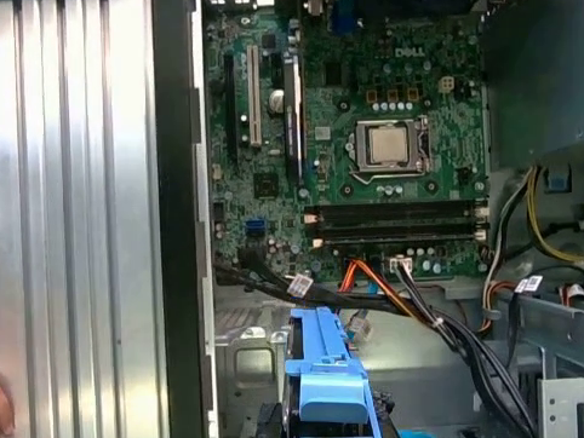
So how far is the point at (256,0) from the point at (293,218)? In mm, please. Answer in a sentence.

As the crow flies, the point at (256,0) to the point at (293,218) is 191 millimeters.

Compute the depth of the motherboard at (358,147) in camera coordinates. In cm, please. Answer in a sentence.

The camera is separated from the motherboard at (358,147) by 42.3 centimeters.

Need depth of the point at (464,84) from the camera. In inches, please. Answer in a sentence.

The z-distance from the camera to the point at (464,84) is 16.9 inches.

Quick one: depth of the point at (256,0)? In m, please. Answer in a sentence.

The point at (256,0) lies at roughly 0.418 meters from the camera.

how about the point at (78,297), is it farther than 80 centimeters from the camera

No

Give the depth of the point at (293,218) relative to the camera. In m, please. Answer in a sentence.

From where the picture was taken, the point at (293,218) is about 0.423 meters away.

